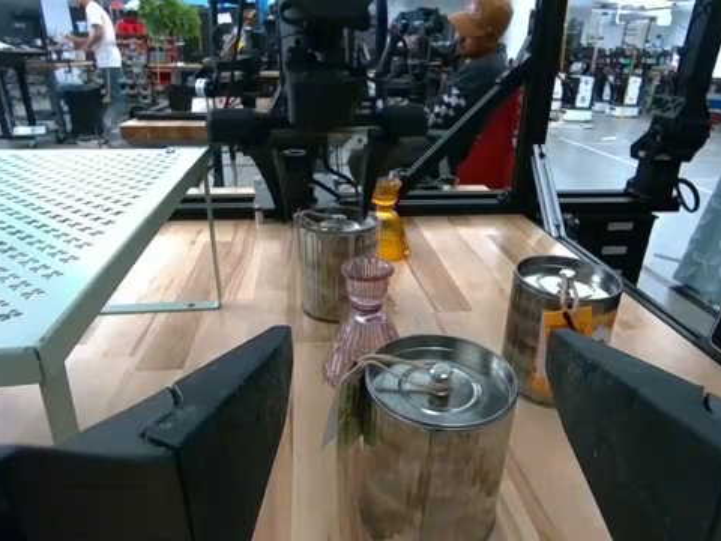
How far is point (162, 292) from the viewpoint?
53.5 centimetres

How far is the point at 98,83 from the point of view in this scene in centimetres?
359.3

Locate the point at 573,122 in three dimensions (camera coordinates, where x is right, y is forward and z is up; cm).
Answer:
(187.3, 420.2, 130.3)

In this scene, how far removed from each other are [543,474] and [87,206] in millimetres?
342

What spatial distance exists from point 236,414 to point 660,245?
3.519 meters

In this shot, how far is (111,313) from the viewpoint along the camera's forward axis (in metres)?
0.493

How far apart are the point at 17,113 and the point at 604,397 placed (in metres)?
4.569

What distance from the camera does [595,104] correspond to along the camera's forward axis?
158.34 inches

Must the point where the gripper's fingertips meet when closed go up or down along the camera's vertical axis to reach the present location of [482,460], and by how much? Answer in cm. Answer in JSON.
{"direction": "down", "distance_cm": 7.2}

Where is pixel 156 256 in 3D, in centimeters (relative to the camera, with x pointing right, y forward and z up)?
(-25.7, 62.5, 1.8)

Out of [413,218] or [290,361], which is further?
[413,218]

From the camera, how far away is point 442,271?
0.594 metres

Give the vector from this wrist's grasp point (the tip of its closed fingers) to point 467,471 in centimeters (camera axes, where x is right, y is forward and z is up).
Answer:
(3.8, 12.3, -7.7)

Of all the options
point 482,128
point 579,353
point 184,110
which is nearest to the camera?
point 579,353

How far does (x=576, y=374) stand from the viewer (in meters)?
0.092

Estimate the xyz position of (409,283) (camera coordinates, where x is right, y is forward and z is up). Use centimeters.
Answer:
(5.7, 56.6, -1.5)

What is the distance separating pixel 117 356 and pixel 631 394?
0.437 m

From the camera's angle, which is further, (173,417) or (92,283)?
(92,283)

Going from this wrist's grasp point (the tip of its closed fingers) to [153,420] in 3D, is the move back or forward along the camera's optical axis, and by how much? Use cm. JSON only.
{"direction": "back", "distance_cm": 4.2}

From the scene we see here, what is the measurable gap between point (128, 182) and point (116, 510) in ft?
1.194

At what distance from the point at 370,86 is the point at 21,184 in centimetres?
27.3

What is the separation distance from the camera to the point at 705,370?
415mm

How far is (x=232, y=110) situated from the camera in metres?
0.415

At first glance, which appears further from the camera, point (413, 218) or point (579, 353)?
point (413, 218)

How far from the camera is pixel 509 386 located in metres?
0.245

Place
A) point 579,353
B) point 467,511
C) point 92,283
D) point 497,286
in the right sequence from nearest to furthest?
point 579,353 < point 92,283 < point 467,511 < point 497,286

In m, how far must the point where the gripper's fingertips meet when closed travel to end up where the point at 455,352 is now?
0.167
